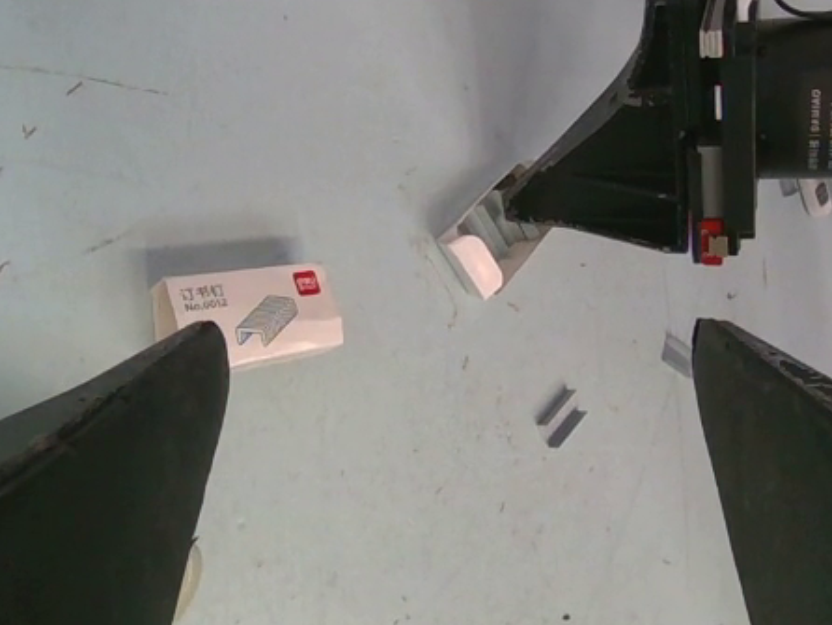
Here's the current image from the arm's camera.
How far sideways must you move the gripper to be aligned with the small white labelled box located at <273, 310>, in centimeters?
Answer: Maybe 5.9 centimeters left.
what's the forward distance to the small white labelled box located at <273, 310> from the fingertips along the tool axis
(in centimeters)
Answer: Roughly 6.3 centimeters.
